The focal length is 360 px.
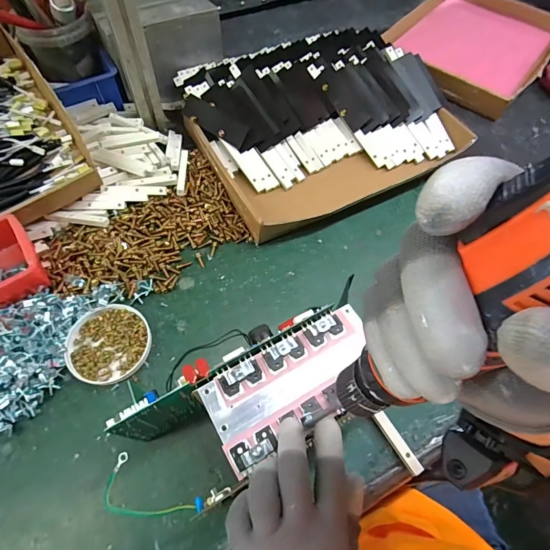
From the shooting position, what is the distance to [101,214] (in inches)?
20.78

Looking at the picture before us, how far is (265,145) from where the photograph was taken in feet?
1.920

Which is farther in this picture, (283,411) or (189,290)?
(189,290)

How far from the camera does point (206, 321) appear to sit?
0.472m

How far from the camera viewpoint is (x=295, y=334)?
34.5cm

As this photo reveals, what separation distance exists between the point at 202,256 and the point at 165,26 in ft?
1.253

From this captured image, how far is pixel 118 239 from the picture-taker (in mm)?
510

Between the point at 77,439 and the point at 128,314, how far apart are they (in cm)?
15.1

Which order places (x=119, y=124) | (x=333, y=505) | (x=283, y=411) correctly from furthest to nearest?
(x=119, y=124)
(x=283, y=411)
(x=333, y=505)

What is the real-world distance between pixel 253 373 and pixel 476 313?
0.238m

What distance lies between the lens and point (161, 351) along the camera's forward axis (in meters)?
0.454

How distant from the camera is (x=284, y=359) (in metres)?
0.335

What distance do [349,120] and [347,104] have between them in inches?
1.04

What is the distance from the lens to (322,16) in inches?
34.63

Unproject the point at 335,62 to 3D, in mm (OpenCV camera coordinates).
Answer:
(106, -372, 627)

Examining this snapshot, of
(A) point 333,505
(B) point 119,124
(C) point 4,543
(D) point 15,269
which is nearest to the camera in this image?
(A) point 333,505

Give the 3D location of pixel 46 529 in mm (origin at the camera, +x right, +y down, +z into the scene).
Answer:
(-231, 258, 363)

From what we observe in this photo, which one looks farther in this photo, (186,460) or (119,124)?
(119,124)

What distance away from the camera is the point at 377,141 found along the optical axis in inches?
24.11

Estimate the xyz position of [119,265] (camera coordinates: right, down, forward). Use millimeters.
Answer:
(-213, -13, 493)

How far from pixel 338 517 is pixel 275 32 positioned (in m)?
0.931

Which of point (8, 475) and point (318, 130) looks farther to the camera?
point (318, 130)

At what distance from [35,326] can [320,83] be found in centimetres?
56.7
